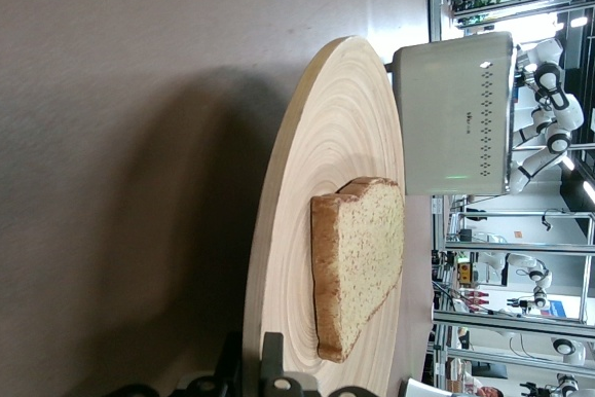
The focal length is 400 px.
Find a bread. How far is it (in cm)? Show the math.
Location: (359, 220)
Edge pixels: (357, 178), (357, 337)
Size in the image = 337 - 178 = 159 px
True size ~ 10.9 cm
Depth = focal length * true size / size in the image = 400 * 10.9 / 159 = 27.4 cm
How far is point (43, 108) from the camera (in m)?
0.13
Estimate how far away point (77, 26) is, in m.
0.14
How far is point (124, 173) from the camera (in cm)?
16.1
